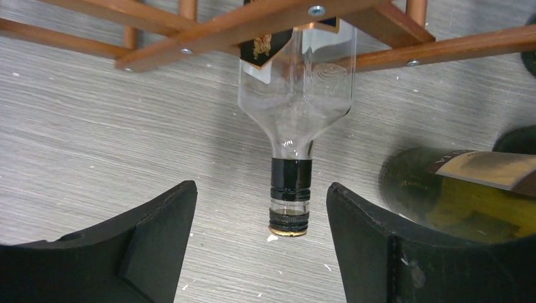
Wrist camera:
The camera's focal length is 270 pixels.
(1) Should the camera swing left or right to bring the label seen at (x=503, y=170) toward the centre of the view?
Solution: Right.
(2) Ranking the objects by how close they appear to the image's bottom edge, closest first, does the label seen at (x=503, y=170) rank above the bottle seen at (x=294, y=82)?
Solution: Yes.
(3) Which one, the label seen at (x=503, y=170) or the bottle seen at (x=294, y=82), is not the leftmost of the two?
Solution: The label.
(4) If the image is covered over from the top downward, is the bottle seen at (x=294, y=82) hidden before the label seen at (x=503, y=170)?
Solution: Yes.
